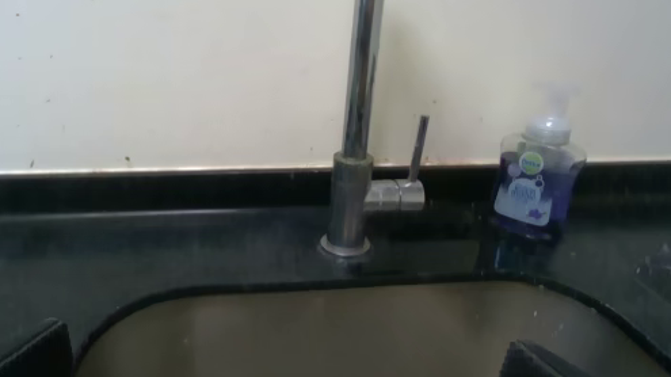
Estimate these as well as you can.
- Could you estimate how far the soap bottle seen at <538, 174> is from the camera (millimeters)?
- 454 millimetres
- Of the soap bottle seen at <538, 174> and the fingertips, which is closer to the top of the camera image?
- the soap bottle seen at <538, 174>
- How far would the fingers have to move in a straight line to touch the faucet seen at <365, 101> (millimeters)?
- 315 millimetres
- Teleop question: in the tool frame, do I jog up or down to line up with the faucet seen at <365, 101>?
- down
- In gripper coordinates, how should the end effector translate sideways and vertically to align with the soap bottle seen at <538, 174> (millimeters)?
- right 253 millimetres, down 119 millimetres
